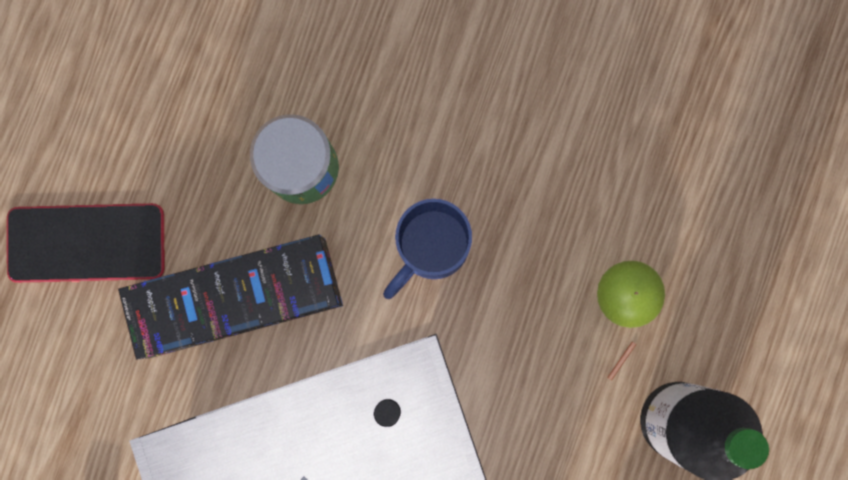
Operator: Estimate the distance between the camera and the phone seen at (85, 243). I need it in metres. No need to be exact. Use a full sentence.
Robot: The phone seen at (85, 243) has a depth from the camera of 1.3m.
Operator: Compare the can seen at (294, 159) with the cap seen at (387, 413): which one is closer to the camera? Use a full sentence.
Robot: For the can seen at (294, 159) versus the cap seen at (387, 413), closer to the camera is the cap.
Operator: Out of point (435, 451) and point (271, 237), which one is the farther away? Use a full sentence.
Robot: Of point (435, 451) and point (271, 237), the one farther from the camera is point (271, 237).
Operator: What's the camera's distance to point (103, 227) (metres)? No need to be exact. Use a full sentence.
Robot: Point (103, 227) appears at a camera distance of 1.3m.
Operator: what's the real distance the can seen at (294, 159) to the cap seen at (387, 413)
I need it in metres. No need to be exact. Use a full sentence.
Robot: A straight line from the can seen at (294, 159) to the cap seen at (387, 413) would be 0.3m long.
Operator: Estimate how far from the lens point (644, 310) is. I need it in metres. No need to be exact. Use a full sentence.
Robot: The z-distance from the camera to point (644, 310) is 1.3m.
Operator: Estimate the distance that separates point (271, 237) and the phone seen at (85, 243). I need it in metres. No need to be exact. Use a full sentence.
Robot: A straight line from point (271, 237) to the phone seen at (85, 243) would be 0.2m long.
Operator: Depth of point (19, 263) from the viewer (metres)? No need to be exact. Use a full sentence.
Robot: The range from the camera to point (19, 263) is 1.3m.
